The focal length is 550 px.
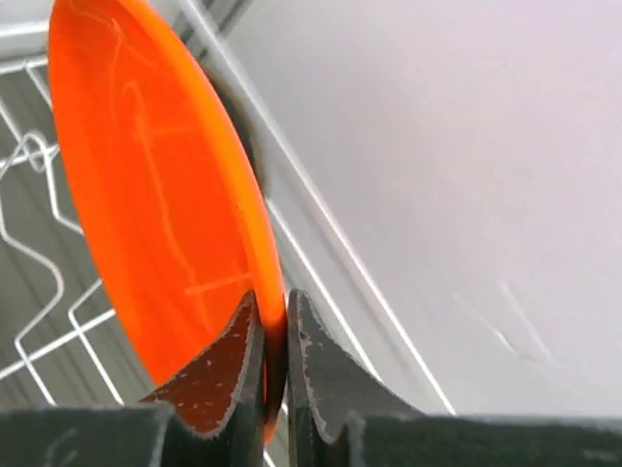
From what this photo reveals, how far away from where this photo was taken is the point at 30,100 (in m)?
0.363

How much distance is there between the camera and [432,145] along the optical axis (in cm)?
37.1

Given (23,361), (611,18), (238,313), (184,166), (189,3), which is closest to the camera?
(238,313)

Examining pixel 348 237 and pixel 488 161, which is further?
pixel 348 237

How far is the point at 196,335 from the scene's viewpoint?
0.631 feet

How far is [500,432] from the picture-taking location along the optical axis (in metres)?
0.033

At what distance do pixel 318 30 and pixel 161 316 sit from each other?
0.881ft

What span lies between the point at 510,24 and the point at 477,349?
0.222m

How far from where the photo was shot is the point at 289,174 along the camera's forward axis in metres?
0.466

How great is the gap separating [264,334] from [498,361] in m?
0.327

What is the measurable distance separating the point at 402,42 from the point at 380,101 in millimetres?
43

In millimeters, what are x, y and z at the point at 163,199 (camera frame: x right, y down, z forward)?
(-50, -11, 186)

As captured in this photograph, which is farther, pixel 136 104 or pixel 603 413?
pixel 603 413

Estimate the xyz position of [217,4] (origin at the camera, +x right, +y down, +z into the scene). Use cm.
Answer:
(-7.4, -18.1, 43.0)

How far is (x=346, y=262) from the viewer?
45.6 cm

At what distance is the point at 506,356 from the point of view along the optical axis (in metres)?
0.389

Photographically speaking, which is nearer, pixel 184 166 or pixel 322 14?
pixel 184 166

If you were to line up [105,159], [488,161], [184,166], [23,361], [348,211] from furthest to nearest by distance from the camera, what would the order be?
[348,211]
[488,161]
[23,361]
[105,159]
[184,166]

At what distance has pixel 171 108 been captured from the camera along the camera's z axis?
0.155 m

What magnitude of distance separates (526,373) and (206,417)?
0.361m

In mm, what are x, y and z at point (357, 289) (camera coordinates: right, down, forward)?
(39, 47, 459)

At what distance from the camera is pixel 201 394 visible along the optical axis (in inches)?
3.11

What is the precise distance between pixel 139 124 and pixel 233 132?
0.257 ft
